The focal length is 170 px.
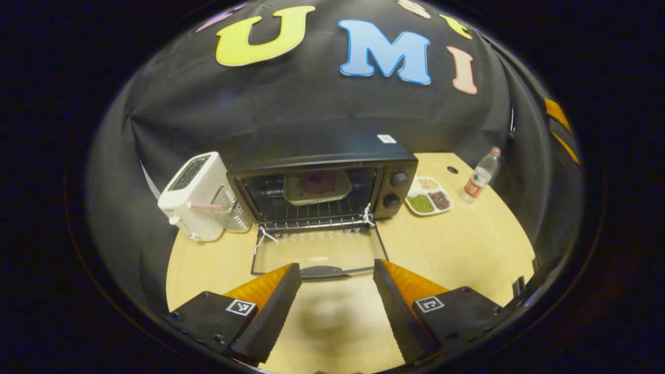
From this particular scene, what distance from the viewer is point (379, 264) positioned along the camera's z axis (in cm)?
13.3

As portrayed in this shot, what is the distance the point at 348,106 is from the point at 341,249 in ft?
1.537

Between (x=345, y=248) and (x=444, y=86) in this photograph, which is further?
(x=444, y=86)

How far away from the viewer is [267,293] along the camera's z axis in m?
0.086

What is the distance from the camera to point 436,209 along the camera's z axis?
39.5 cm

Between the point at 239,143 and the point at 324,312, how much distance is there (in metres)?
0.597

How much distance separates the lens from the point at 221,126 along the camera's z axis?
427 mm

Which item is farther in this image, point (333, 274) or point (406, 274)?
point (333, 274)

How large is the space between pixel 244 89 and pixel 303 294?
623mm

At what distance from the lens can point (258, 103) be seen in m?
0.409

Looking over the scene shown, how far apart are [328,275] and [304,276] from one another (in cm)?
4.5

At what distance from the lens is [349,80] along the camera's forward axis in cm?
40.4

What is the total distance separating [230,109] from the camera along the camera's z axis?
396 mm

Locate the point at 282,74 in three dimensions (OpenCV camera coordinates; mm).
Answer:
(-145, -383, 359)

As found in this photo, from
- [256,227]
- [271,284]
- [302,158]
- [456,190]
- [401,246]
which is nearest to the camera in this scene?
[271,284]

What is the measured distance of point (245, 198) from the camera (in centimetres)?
29.7

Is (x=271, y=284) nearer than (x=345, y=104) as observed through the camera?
Yes

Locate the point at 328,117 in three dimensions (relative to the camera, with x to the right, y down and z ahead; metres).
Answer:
(-0.012, -0.262, 0.489)

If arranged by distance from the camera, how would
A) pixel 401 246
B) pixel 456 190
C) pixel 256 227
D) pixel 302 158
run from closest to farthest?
pixel 302 158 → pixel 401 246 → pixel 256 227 → pixel 456 190

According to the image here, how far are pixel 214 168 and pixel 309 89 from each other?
0.374 m

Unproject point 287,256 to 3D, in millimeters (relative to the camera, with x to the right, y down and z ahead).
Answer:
(-99, 167, 326)

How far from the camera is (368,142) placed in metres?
0.305

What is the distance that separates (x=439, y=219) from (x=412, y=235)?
109mm
